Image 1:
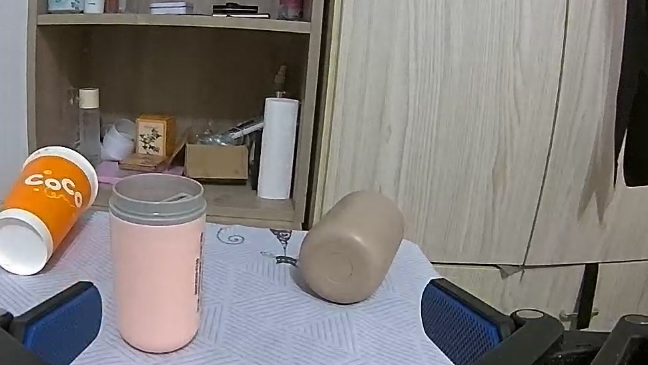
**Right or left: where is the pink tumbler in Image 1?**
left

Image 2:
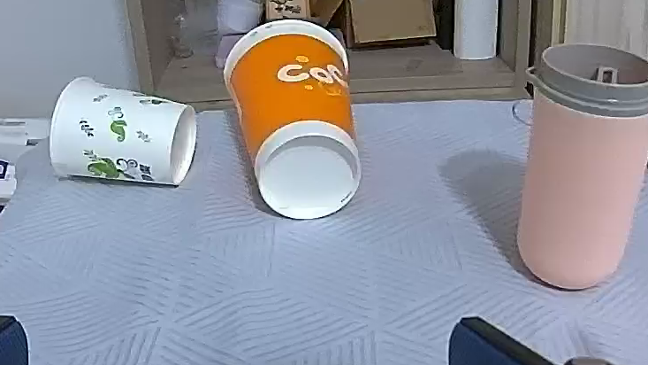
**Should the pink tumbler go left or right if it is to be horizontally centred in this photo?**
left

